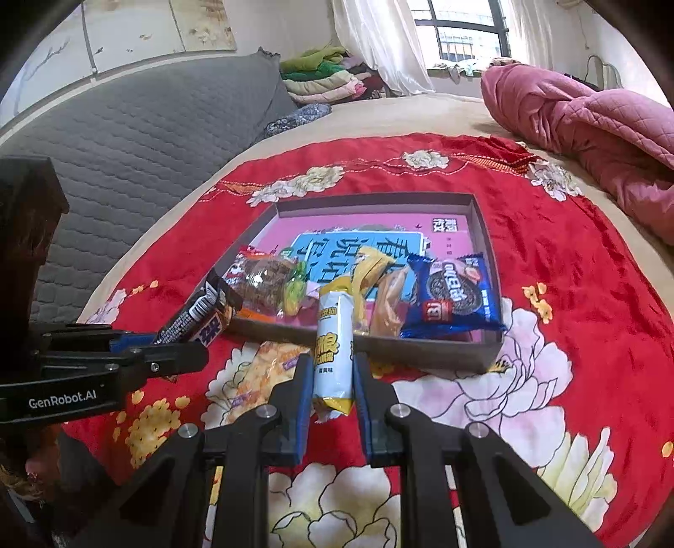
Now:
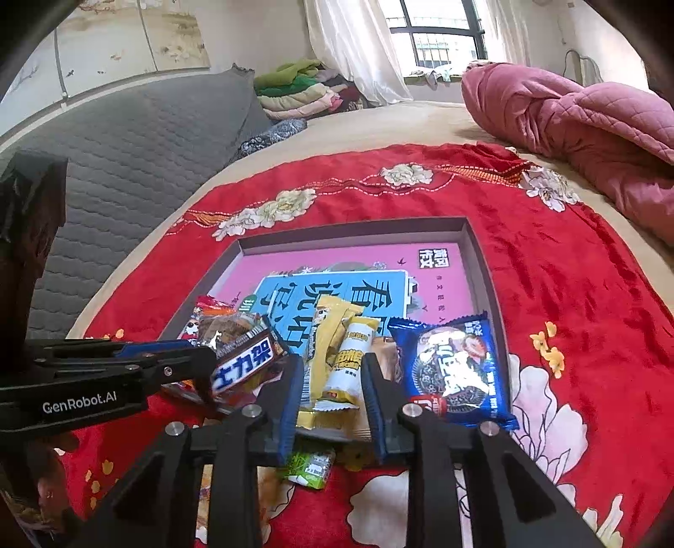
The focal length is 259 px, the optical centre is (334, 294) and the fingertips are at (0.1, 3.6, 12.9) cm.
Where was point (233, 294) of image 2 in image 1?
[271, 246]
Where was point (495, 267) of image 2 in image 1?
[495, 235]
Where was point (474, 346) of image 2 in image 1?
[472, 273]
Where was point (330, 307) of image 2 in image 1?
[368, 254]
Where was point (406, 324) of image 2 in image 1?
[421, 259]
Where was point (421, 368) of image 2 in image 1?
[432, 282]
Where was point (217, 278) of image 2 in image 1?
[255, 234]
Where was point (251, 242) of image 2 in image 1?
[286, 207]
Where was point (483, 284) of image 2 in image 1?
[483, 243]
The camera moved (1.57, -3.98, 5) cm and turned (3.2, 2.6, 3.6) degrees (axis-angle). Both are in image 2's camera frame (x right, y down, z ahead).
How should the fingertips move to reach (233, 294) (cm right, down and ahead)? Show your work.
In image 1: (271, 246)
Lens distortion: small
Corrected for the turn = (271, 246) rotated by (-3.2, -2.6, -3.6) degrees = (257, 265)
Disparity in y = 265 - 294 = -29 px
Pixels from centre = 265 - 294 = -29 px
Depth = (focal length * move down - pixels from centre * move ahead) / disparity = (259 * (-3.98) - (-29) * 5) / (-29) = (-1030.82 - (-145)) / (-29) = -885.82 / (-29) = 30.5 cm
Right of the camera: about -12.6 cm
Down from the camera: about -0.1 cm
From the fingertips = (right, down, depth) - fingertips = (-12.6, -0.1, 30.5) - (0.1, 3.6, 12.9) = (-12.7, -3.7, 17.6) cm
If I closed now, would that point be between the fingertips? no
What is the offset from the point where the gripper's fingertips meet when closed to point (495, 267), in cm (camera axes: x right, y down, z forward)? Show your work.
In image 1: (495, 235)
Lens distortion: too large to triangulate
Depth: about 22.3 cm
Right of the camera: about 16.1 cm
Down from the camera: about -2.7 cm
From the fingertips = (right, down, depth) - fingertips = (16.1, -2.7, 22.3) - (0.1, 3.6, 12.9) = (16.0, -6.3, 9.4) cm
If I closed now, would that point be between the fingertips? no
